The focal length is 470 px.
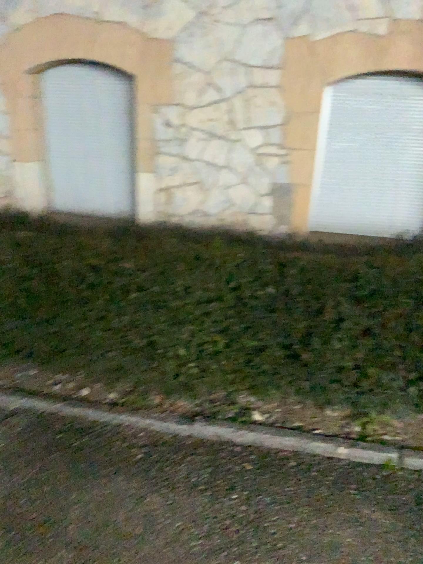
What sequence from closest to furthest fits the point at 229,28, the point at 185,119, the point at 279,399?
1. the point at 279,399
2. the point at 229,28
3. the point at 185,119

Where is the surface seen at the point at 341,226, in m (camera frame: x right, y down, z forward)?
(1.31, -0.49, 4.68)

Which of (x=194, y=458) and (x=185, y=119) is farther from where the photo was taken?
(x=185, y=119)

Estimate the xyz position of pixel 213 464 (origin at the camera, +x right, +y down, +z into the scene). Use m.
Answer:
(0.01, 0.80, 1.96)

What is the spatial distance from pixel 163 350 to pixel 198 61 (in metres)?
3.47

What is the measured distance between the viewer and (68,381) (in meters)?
2.40

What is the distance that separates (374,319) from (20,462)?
1590mm

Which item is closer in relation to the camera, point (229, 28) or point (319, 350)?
point (319, 350)

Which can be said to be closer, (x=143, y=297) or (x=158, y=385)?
(x=143, y=297)

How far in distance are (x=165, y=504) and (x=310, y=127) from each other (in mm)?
3868

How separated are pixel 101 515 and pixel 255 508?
1.88 ft

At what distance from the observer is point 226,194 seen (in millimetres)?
4926

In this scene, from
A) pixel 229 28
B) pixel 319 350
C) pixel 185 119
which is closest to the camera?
pixel 319 350

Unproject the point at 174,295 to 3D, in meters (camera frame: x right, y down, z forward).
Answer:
(-0.16, 0.08, 2.03)

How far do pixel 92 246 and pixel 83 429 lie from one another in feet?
2.79

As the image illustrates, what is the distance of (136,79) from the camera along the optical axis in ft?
15.7

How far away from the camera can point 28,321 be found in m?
2.21

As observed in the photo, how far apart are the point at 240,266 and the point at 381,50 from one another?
335 centimetres

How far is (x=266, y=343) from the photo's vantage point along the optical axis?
201cm

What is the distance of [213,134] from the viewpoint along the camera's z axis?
480 centimetres

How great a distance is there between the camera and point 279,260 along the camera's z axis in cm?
202

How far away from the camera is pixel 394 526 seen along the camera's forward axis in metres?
1.67

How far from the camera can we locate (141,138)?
192 inches
